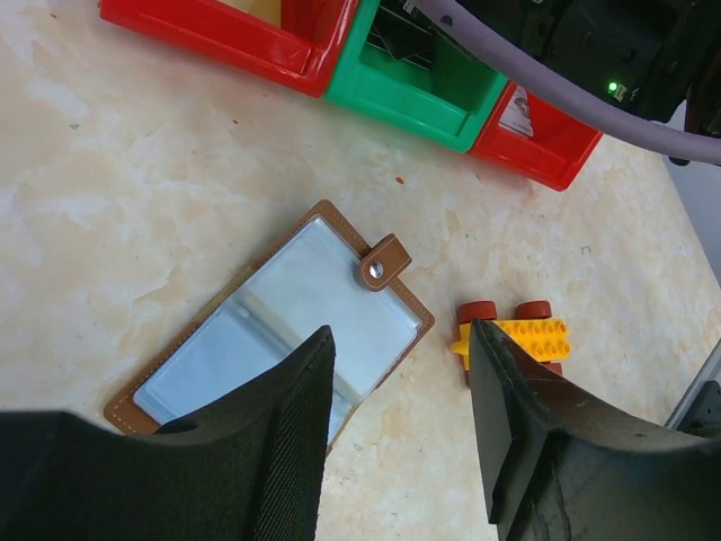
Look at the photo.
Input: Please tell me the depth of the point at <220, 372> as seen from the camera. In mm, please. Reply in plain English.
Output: The point at <220, 372> has a depth from the camera of 253mm.
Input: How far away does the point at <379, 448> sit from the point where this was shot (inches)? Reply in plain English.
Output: The depth of the point at <379, 448> is 11.7in.
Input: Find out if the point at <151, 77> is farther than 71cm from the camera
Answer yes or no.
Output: no
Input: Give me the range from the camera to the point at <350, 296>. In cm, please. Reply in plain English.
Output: The distance between the lens and the point at <350, 296> is 28.3cm.
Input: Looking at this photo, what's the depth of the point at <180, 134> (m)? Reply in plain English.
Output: From the viewpoint of this photo, the point at <180, 134> is 0.284m away.
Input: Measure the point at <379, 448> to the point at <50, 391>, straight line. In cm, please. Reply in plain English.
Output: Going straight from the point at <379, 448> to the point at <50, 391> covers 17.3cm.
